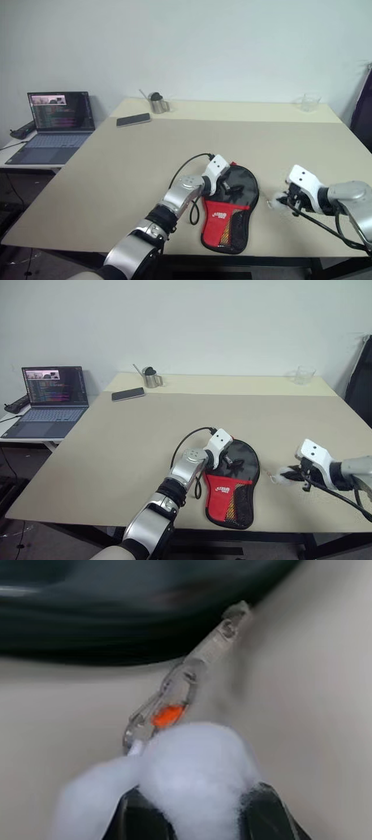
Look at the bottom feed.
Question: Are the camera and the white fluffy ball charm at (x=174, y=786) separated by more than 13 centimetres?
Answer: No

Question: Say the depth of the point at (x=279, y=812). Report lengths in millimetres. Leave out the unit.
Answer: 76

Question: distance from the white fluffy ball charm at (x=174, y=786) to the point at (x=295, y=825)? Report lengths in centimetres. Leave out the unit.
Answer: 1.9

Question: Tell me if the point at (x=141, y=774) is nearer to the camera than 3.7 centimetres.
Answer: No

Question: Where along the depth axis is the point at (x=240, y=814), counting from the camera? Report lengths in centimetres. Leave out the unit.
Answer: 7.6

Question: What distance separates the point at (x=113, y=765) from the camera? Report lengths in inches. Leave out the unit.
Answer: 3.8

